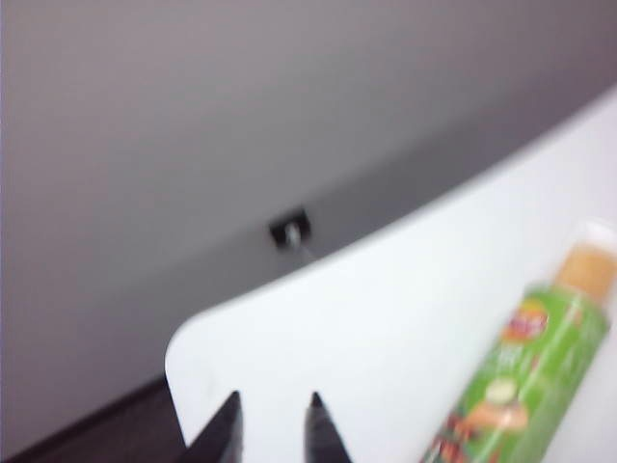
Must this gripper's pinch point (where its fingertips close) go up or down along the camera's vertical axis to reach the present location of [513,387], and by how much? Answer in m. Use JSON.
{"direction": "down", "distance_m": 0.073}

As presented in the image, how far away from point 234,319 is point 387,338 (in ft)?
0.553

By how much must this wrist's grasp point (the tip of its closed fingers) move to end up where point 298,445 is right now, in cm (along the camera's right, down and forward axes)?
(-0.7, 15.1, 29.5)

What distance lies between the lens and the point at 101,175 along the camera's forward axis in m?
0.687

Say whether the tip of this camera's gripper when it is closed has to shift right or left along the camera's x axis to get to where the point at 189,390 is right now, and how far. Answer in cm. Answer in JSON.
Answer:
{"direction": "left", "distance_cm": 12.0}

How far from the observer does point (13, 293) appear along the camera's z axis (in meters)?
0.768

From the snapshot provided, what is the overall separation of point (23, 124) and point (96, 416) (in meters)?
0.872

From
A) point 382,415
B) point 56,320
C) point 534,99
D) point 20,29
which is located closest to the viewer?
point 382,415

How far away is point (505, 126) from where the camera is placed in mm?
1034

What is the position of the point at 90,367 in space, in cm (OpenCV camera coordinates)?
(-51.8, 30.9, 100.6)

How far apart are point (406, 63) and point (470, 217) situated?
40.8 centimetres

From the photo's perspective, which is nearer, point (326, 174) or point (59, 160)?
point (59, 160)

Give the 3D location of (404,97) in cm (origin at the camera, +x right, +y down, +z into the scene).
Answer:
(16.8, -25.8, 83.9)

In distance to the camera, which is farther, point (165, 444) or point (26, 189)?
point (165, 444)

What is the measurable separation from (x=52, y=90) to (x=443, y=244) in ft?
1.740

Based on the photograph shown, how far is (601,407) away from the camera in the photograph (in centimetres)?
34.9

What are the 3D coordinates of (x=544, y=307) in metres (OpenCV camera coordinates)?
(0.178, 0.058, 0.345)

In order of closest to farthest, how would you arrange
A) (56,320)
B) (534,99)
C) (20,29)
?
(20,29)
(56,320)
(534,99)

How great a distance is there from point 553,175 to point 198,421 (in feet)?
1.526

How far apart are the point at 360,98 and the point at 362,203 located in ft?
0.909

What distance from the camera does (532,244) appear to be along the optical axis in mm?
455

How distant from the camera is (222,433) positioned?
81 mm

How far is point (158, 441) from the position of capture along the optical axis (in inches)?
44.38

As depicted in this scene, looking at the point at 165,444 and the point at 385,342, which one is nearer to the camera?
the point at 385,342

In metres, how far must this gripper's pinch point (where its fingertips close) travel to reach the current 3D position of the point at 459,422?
0.263

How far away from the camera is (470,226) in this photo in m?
0.487

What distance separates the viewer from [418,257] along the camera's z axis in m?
0.479
